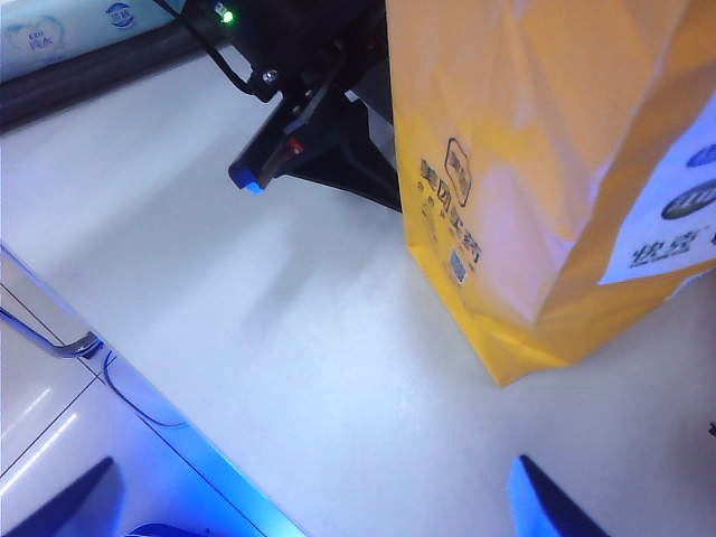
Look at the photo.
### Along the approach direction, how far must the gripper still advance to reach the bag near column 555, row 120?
About 1.9 in.

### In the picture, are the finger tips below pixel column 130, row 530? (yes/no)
No.

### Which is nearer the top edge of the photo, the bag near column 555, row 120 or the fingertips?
The bag near column 555, row 120.

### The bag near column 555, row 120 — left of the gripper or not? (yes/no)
No.

